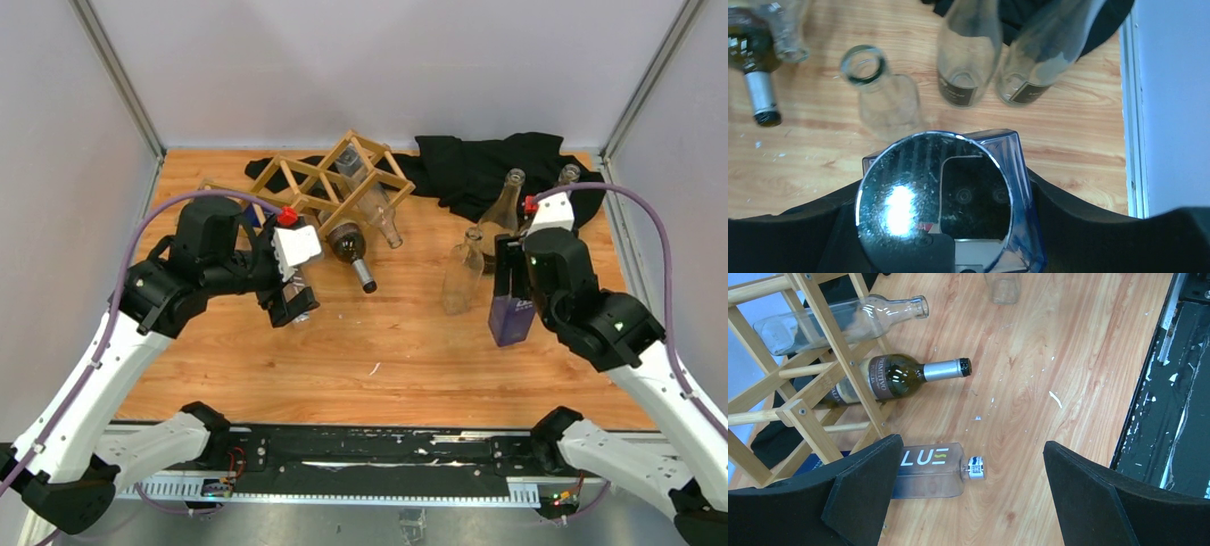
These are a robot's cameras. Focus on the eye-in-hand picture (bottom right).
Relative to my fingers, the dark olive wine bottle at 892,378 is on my left.
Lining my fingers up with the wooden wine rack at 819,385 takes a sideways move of 179 mm left.
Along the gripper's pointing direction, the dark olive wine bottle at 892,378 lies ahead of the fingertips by 190 mm.
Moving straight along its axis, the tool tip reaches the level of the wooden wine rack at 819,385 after 118 mm.
